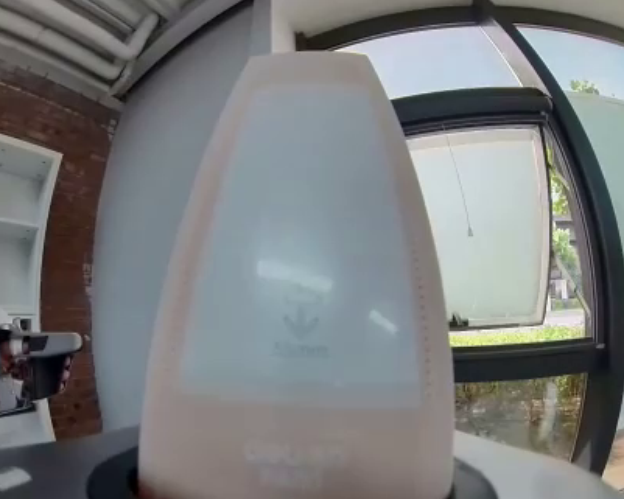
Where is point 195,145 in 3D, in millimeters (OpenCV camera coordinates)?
(-396, -379, 765)

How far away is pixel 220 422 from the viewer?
0.05 meters

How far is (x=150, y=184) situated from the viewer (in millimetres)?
844

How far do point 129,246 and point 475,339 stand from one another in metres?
1.32

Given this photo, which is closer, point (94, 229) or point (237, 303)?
point (237, 303)

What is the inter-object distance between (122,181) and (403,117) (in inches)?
48.76

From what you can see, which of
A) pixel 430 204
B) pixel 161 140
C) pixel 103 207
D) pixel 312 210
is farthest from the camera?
pixel 103 207

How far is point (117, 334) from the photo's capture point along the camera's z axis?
760 millimetres

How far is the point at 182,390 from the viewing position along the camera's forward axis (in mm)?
51

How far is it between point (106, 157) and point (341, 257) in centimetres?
168.4

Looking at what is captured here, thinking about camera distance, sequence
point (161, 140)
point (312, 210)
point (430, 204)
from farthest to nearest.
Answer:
point (161, 140) > point (430, 204) > point (312, 210)

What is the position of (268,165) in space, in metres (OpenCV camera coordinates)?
(-0.016, -0.033, 0.091)

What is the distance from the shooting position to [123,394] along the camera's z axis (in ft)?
2.25

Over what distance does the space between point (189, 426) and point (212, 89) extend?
1076 mm

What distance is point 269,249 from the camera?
2.89 inches

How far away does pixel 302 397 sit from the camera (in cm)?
5.2

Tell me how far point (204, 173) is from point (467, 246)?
0.82m

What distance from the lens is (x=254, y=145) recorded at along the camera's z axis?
0.10 m

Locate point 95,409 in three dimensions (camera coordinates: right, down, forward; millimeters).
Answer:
(-1109, 756, 729)

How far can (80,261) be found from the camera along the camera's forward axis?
88.8cm

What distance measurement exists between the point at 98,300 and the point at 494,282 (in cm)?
163.4

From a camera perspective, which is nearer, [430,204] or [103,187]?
[430,204]
